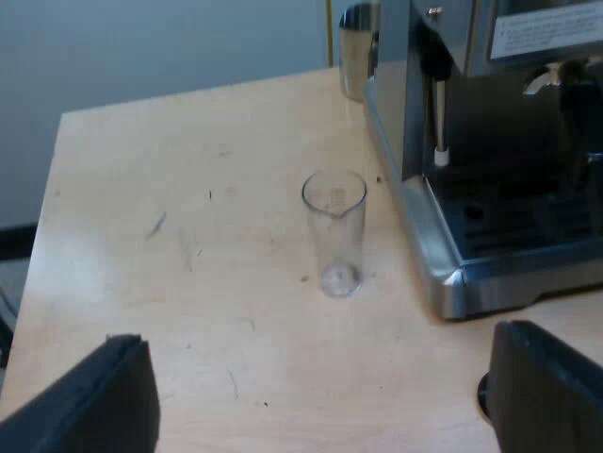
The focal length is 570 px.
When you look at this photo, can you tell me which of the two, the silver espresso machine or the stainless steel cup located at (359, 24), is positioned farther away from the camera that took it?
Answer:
the stainless steel cup
